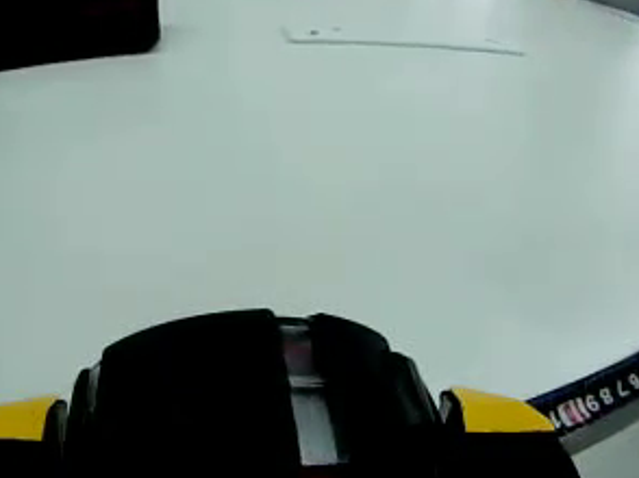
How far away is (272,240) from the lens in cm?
23.5

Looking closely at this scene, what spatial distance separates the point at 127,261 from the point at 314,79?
0.249 meters

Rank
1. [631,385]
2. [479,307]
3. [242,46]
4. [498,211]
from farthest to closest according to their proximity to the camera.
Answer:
1. [242,46]
2. [498,211]
3. [479,307]
4. [631,385]

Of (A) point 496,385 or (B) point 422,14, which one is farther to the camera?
(B) point 422,14

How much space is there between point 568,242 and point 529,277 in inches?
1.96

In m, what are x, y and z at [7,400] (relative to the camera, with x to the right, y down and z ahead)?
(-0.118, 0.068, 0.142)

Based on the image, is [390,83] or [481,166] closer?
[481,166]

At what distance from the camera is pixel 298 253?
0.755ft

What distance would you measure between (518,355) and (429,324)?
4.6cm

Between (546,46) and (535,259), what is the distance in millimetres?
496

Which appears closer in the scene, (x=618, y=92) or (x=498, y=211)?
(x=498, y=211)

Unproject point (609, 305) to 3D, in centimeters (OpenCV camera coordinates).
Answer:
(16.4, 4.2, 22.1)

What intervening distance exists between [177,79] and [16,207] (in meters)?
0.191

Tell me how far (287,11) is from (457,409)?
0.558 m

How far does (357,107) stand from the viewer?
0.352 metres

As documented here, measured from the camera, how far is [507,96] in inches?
16.12

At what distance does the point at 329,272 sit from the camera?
0.733ft

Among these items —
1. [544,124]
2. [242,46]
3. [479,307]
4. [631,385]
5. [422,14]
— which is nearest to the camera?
[631,385]

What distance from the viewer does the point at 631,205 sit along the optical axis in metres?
0.295

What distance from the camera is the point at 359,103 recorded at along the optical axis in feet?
1.171

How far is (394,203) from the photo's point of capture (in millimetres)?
268

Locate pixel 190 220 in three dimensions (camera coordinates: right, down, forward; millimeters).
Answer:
(-68, -9, 237)

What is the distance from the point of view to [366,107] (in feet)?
1.158
